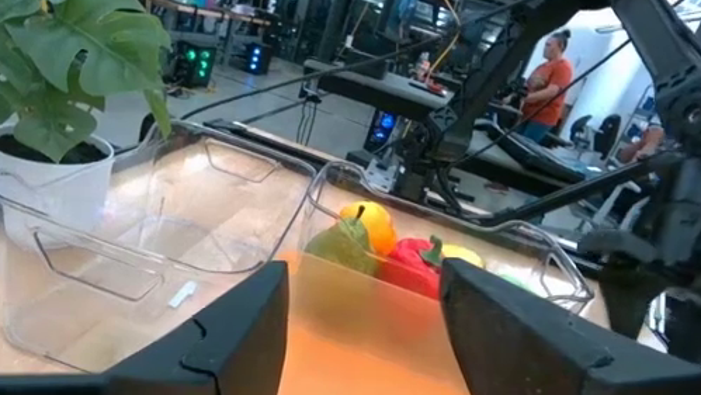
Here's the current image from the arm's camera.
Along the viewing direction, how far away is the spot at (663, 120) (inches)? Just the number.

18

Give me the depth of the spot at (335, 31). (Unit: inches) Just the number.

48

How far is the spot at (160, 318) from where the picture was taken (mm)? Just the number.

343

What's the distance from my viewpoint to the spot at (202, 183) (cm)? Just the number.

60

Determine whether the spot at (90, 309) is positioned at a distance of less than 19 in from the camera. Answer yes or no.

yes

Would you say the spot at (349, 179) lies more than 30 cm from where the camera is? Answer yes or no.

yes

